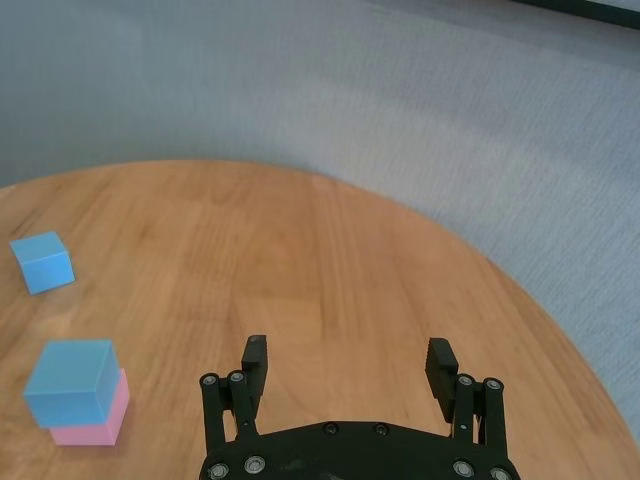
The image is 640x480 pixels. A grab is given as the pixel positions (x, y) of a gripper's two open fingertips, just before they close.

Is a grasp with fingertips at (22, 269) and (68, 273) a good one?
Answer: No

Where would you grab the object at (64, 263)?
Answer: [[4, 284], [82, 259]]

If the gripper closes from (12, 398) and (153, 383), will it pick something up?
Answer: Yes

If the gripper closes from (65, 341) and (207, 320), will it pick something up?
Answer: No

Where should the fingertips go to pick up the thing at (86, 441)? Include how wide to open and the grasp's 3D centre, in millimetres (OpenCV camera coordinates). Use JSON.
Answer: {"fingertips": [[13, 413], [143, 387]], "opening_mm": 59, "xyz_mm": [-125, 83, 207]}

